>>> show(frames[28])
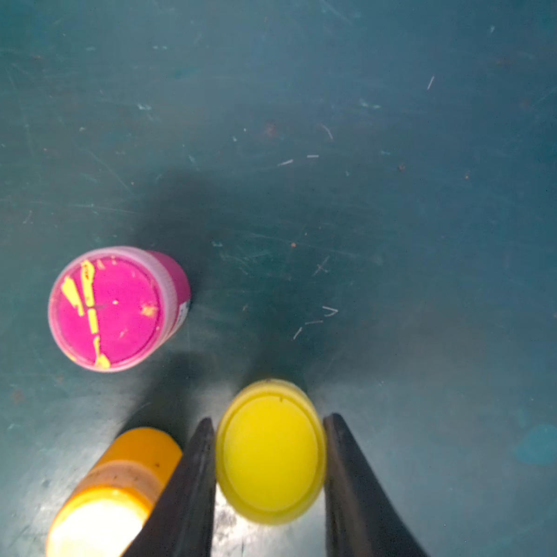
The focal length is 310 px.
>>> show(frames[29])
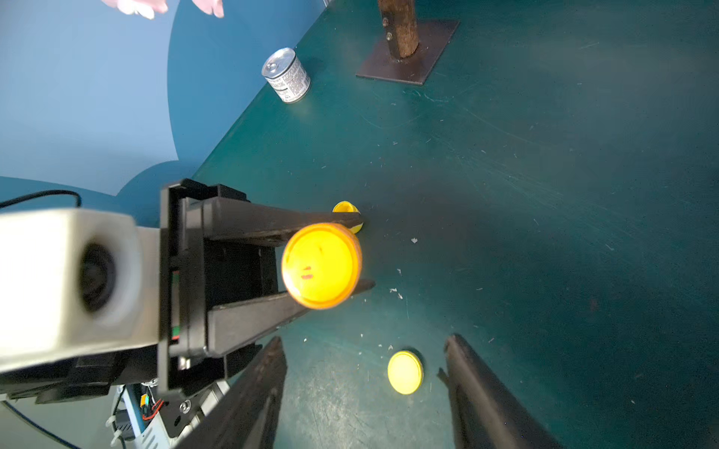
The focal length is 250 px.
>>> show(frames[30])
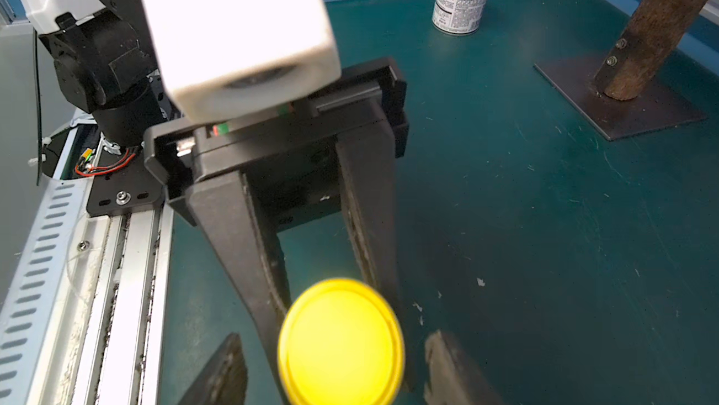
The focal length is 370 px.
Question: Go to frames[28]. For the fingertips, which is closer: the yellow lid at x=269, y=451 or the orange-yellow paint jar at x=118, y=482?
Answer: yellow lid

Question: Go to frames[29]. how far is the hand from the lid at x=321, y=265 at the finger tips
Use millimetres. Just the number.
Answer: 35

